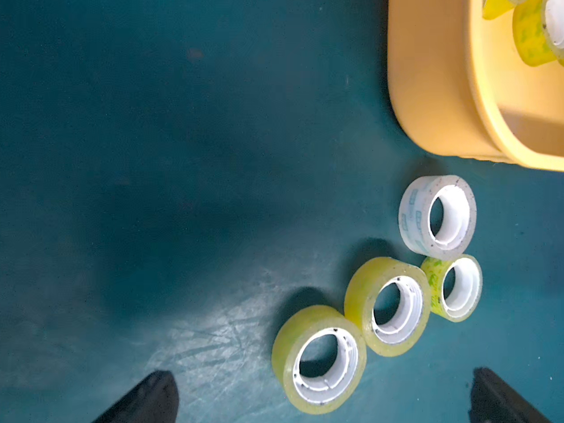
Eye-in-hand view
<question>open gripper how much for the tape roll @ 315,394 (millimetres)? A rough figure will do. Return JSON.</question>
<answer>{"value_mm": 47}</answer>
